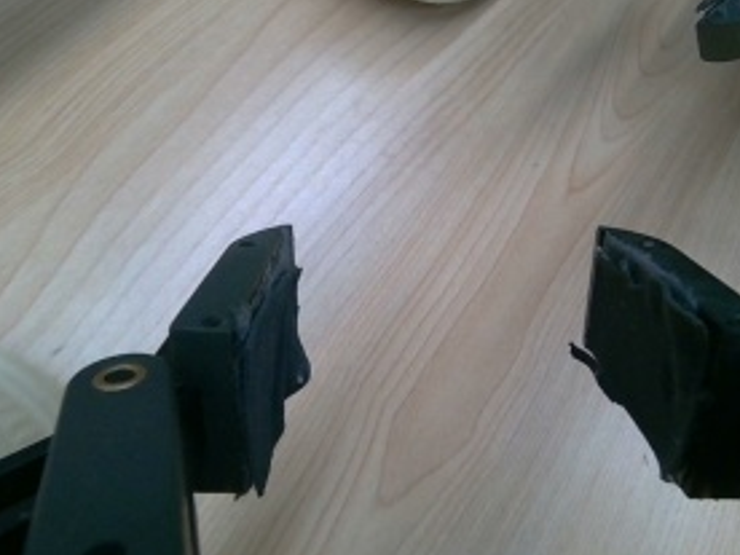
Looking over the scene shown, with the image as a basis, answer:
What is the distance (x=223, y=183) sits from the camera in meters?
0.185

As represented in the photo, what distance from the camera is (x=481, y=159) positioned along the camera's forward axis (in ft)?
0.684

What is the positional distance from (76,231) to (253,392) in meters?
0.118

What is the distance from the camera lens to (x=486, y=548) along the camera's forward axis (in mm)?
163

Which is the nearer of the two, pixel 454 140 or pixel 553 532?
pixel 553 532

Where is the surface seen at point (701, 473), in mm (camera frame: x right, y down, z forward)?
(44, 26, 76)

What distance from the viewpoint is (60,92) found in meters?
0.184

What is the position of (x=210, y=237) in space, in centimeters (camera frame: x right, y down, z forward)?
(-4.8, -1.2, 17.7)

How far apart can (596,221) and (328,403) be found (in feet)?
0.387

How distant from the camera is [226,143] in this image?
19.0cm

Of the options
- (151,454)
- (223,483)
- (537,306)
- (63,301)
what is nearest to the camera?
(151,454)

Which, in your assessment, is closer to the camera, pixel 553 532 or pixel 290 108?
pixel 553 532

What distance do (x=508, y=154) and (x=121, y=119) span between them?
13.2 centimetres

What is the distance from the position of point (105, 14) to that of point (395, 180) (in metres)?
0.114

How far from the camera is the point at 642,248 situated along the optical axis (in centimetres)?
9.2

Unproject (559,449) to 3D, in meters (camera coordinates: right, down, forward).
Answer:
(0.058, 0.052, 0.177)

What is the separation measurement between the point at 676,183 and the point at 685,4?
10.4 centimetres

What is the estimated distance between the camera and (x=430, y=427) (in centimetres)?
17.1

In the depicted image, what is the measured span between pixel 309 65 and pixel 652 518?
18.7cm

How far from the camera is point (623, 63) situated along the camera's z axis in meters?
0.242

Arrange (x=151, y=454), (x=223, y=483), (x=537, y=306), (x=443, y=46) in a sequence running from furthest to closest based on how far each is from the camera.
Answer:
(x=443, y=46) > (x=537, y=306) > (x=223, y=483) > (x=151, y=454)

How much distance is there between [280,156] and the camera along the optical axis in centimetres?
19.2
